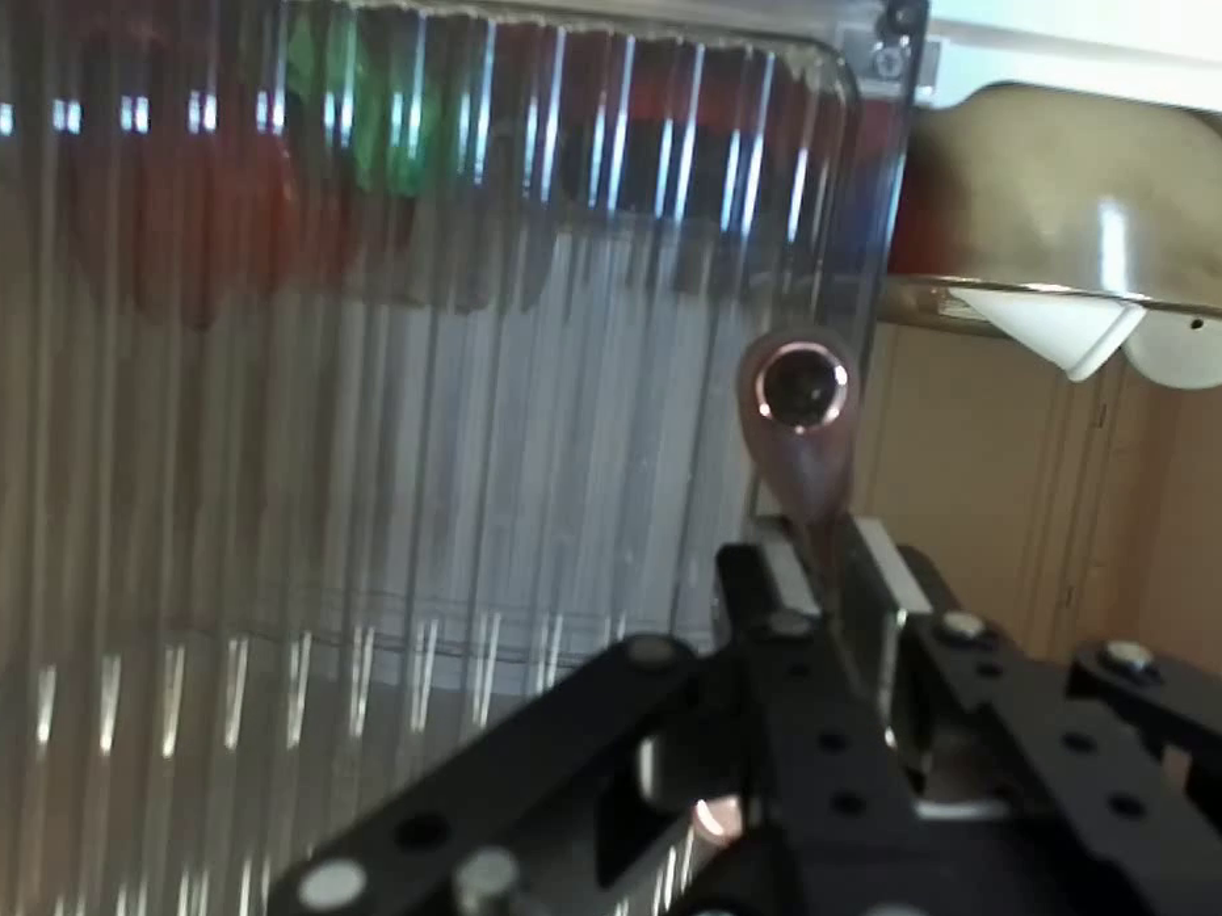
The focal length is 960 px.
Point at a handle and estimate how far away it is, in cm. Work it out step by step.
Position in the image: (805, 461)
Opposite edges: (751, 457), (852, 466)
Apparent span = sqrt((852 - 751)**2 + (466 - 457)**2) = 101 px
Real span ~ 1.8 cm
Distance from the camera = focal length * real span / apparent span = 960 * 1.8 / 101 = 17.1 cm
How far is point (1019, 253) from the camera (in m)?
0.29
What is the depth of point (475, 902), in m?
0.09
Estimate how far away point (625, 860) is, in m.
0.12
